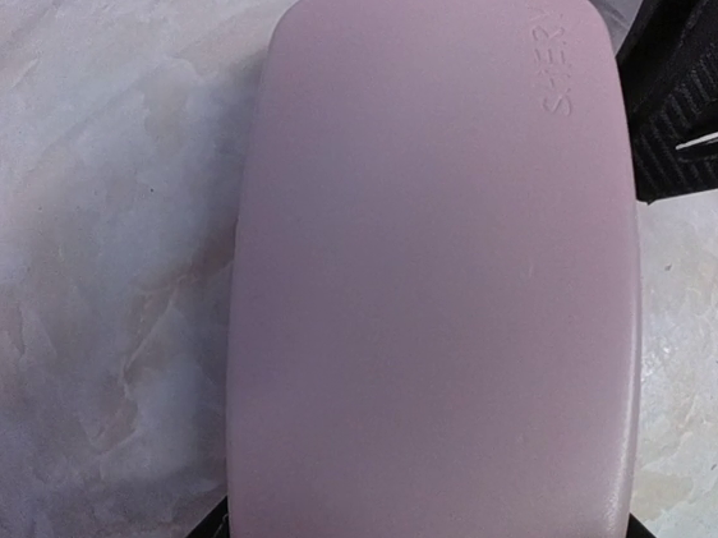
Input: Q: in the gripper's frame, how should the end effector translate to align with the pink case @ (435, 346) in centimetres?
Output: The sideways and vertical offset from the gripper's axis to the pink case @ (435, 346) is 0.3 centimeters right and 5.0 centimeters up.
Input: Depth of the pink case @ (435, 346) from the viewer in centimetres?
Output: From the lens, the pink case @ (435, 346) is about 6.7 centimeters away.
